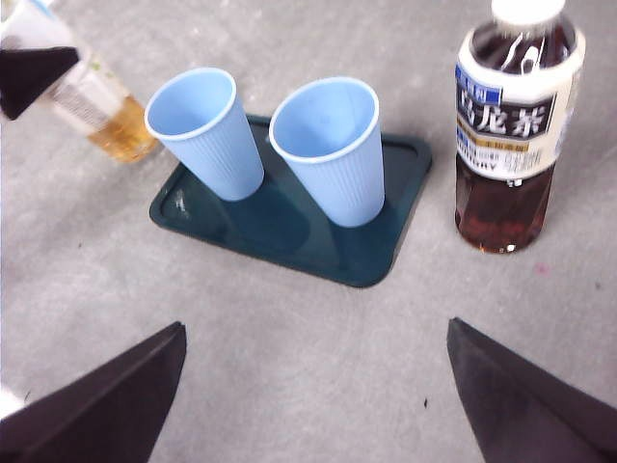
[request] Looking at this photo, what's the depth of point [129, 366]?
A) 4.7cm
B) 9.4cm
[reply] B
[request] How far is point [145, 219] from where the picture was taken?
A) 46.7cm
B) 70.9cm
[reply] A
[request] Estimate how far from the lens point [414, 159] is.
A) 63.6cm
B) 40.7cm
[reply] B
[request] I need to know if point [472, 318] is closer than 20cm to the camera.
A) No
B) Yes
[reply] A
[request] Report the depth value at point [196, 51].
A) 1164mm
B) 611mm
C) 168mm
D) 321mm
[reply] B
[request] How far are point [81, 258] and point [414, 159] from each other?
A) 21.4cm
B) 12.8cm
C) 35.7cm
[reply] C
